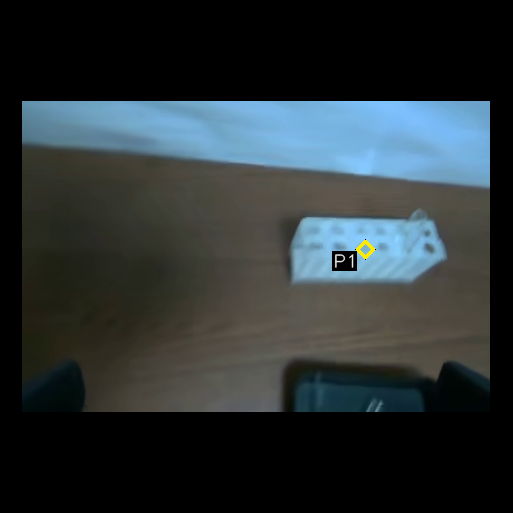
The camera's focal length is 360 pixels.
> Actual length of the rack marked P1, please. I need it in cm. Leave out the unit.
19.7
